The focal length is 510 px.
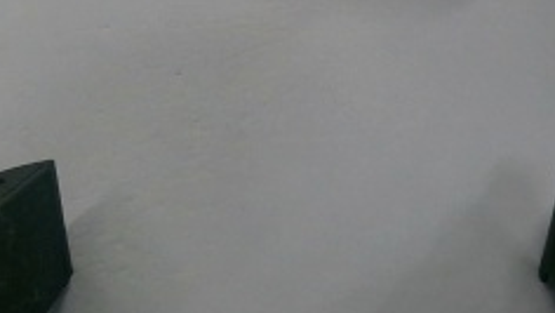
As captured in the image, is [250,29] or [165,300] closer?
[165,300]

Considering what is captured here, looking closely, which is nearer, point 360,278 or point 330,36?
point 360,278

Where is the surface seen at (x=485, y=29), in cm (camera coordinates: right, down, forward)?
(5.1, -3.1, 12.9)

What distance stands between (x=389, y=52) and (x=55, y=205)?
8.2 cm

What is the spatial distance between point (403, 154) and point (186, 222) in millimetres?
48

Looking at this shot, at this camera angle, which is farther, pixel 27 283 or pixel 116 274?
pixel 116 274

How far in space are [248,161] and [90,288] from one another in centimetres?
4.0

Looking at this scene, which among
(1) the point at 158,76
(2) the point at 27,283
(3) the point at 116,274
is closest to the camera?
(2) the point at 27,283

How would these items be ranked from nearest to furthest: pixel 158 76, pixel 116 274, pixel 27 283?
1. pixel 27 283
2. pixel 116 274
3. pixel 158 76

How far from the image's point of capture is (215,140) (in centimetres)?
11.1

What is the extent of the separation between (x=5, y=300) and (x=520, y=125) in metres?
0.107

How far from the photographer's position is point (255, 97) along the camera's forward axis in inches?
4.59

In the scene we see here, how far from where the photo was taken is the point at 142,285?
0.312 ft

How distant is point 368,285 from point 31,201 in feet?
0.200

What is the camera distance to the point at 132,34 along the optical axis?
12.4cm

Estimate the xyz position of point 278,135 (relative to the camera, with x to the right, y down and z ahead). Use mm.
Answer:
(0, -4, 112)

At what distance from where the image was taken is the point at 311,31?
126mm

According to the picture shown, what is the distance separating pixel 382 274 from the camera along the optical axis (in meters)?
0.098

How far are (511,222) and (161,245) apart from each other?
0.234ft

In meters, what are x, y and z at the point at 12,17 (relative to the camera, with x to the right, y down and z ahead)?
(-0.064, -0.033, 0.125)

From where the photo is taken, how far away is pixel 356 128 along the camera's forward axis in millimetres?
114

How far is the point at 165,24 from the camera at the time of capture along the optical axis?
12.6cm

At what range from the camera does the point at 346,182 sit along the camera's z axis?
0.107 meters
